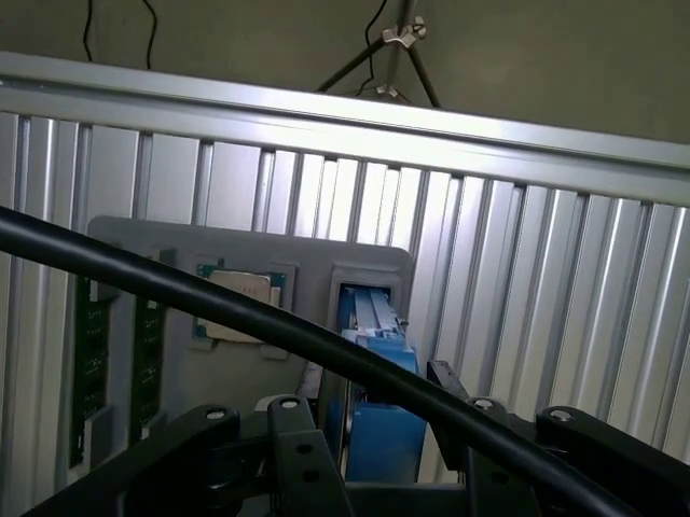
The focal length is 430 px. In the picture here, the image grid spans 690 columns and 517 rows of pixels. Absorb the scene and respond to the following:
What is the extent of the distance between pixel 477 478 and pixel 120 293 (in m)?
0.256

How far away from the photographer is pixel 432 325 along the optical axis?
27.3 cm

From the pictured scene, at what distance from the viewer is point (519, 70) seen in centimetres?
110.2

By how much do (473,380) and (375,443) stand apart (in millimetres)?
183

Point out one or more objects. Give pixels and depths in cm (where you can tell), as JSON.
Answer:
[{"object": "small silver chip", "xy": [229, 325]}, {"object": "black cable", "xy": [163, 279]}, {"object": "holder", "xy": [323, 269], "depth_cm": 26.3}]

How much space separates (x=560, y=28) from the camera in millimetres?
1097

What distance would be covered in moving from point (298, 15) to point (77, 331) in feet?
3.621

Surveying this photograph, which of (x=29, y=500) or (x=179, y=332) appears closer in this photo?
(x=179, y=332)

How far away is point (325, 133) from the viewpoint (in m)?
0.265

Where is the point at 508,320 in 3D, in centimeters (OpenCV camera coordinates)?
(10.5, 3.7, 27.1)

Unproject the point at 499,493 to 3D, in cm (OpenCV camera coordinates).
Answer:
(2.6, 3.9, 7.0)

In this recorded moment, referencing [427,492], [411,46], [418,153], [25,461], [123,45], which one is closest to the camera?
[427,492]

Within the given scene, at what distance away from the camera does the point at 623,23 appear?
1094 millimetres

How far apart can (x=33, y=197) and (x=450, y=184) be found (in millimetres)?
268

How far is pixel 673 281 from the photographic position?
10.55 inches

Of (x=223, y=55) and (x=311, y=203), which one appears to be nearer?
(x=311, y=203)

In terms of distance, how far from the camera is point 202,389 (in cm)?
27.5

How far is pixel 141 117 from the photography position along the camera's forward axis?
0.266 meters
